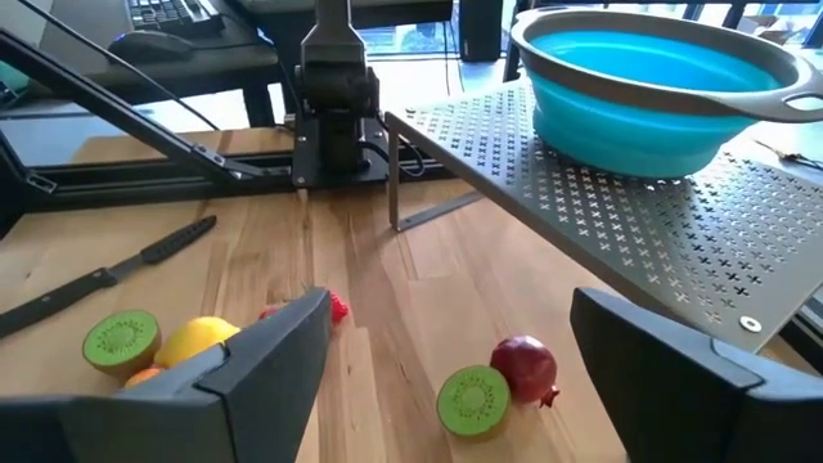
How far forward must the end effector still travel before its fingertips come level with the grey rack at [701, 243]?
Approximately 13.8 cm
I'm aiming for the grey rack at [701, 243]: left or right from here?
Right
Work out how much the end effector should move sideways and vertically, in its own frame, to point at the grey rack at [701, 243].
16.2 cm right, 4.1 cm down
